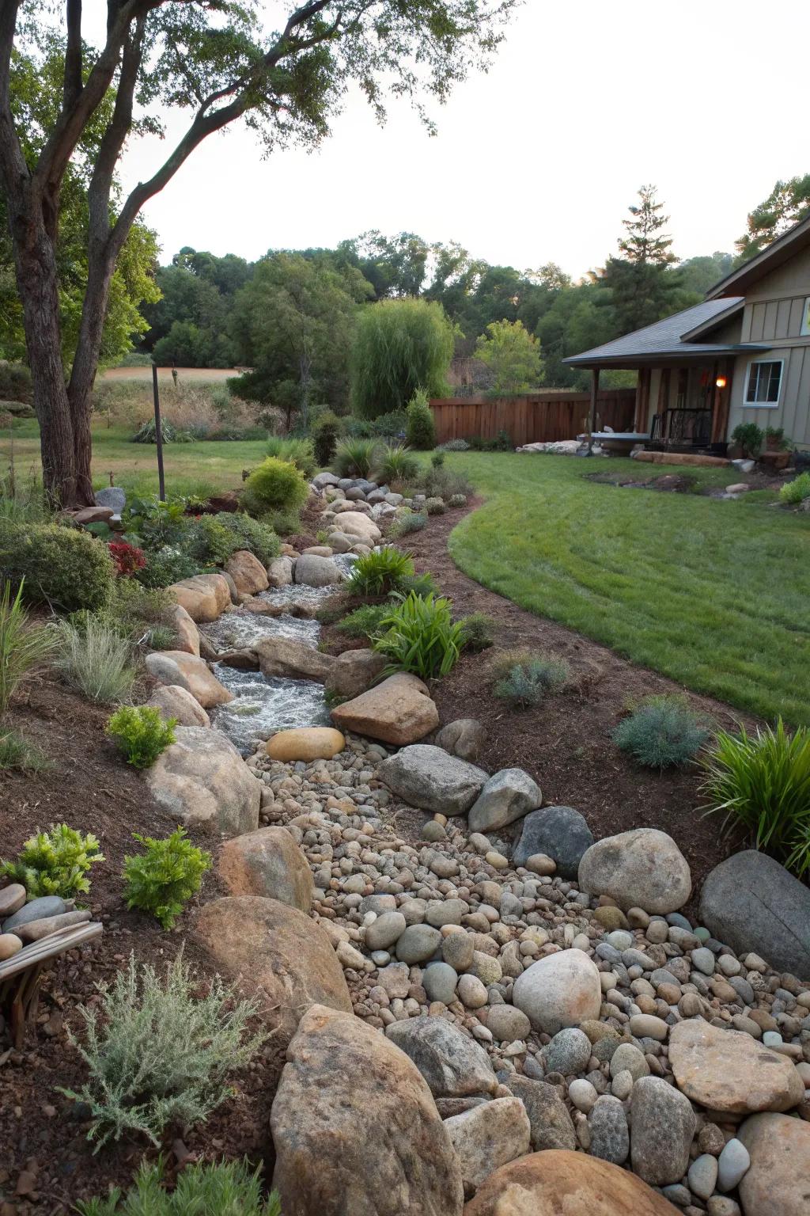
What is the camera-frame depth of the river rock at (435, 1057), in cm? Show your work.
Edge pixels: (386, 1027), (495, 1091)
Actual size across the view ≈ 44.1 cm
Apparent size = √((495 − 386)² + (1091 − 1027)²) = 126 px
Focal length ≈ 790 px
Distance from the camera = focal length × actual size ÷ apparent size = 790 × 44.1 ÷ 126 = 276.5 cm
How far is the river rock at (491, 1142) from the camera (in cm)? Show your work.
Edge pixels: (453, 1148), (530, 1123)
Actual size across the view ≈ 25.2 cm
Apparent size = √((530 − 453)² + (1148 − 1123)²) = 81 px
Distance from the camera = focal length × actual size ÷ apparent size = 790 × 25.2 ÷ 81 = 245.8 cm
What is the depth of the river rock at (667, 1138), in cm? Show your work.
Edge pixels: (661, 1078), (661, 1187)
Actual size across the view ≈ 36.3 cm
Apparent size = 1187 − 1078 = 109 px
Distance from the camera = focal length × actual size ÷ apparent size = 790 × 36.3 ÷ 109 = 263.1 cm
